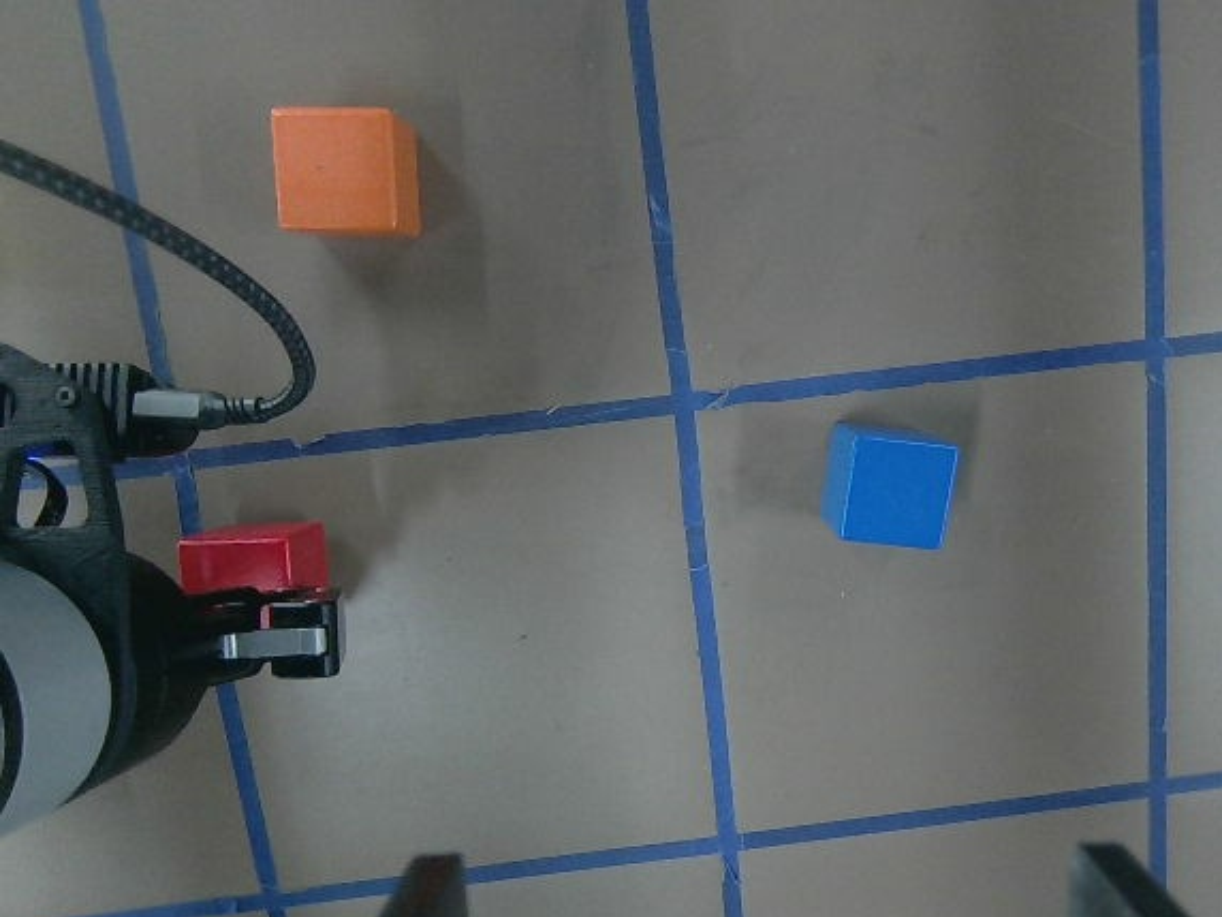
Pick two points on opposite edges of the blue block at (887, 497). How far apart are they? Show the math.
True span: about 5.3 cm
Opposite edges: (881, 544), (896, 430)
Apparent span = sqrt((896 - 881)^2 + (544 - 430)^2) = 115 px
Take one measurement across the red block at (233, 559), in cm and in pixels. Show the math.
True span: about 6.4 cm
Opposite edges: (180, 562), (325, 554)
Apparent span = sqrt((325 - 180)^2 + (562 - 554)^2) = 145 px
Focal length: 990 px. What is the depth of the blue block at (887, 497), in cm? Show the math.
Distance = focal length * true span / apparent span = 990 * 5.3 / 115 = 45.6 cm
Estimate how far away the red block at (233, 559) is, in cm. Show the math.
Distance = focal length * true span / apparent span = 990 * 6.4 / 145 = 43.7 cm
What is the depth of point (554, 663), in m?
0.52
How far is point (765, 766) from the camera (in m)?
0.54
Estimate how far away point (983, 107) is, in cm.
47.2
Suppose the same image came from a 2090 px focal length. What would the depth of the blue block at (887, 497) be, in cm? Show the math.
Distance = focal length * true span / apparent span = 2090 * 5.3 / 115 = 96.3 cm
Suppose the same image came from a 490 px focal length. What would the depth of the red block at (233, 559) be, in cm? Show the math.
Distance = focal length * true span / apparent span = 490 * 6.4 / 145 = 21.6 cm
